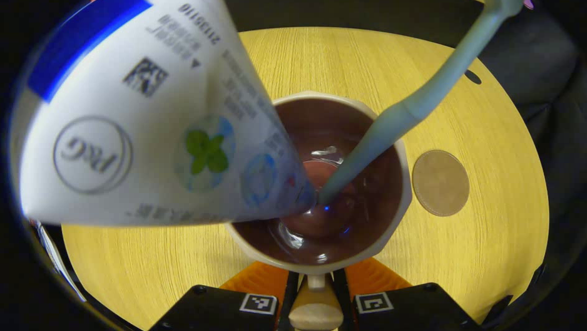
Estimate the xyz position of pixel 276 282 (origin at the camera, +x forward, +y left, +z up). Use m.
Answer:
(0.087, 0.011, -0.068)

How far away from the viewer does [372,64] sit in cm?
27.1

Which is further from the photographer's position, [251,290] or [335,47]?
[335,47]

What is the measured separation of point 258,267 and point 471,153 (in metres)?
0.334

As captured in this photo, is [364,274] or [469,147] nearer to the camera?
[364,274]

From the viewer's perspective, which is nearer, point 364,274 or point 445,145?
point 364,274

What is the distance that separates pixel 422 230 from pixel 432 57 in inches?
15.32

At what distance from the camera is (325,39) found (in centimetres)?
28.7

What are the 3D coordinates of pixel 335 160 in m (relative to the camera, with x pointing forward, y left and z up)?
(0.132, -0.028, 0.004)

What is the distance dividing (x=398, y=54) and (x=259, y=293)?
0.429 meters

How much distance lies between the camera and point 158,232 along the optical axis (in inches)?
7.76

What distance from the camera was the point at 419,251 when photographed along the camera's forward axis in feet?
0.584

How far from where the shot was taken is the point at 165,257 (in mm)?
187

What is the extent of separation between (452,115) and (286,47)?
304 mm

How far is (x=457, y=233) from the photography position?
7.33 inches

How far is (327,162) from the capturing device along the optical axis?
134mm

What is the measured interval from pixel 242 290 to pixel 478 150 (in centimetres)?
37.3

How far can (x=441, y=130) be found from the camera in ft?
0.764

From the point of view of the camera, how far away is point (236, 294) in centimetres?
7.1

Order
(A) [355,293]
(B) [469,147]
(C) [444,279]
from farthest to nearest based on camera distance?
1. (B) [469,147]
2. (C) [444,279]
3. (A) [355,293]

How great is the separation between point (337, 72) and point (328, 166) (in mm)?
203

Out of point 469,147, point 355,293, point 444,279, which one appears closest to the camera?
point 355,293

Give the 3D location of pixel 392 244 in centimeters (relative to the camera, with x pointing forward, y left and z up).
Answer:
(18.2, -10.5, -9.9)
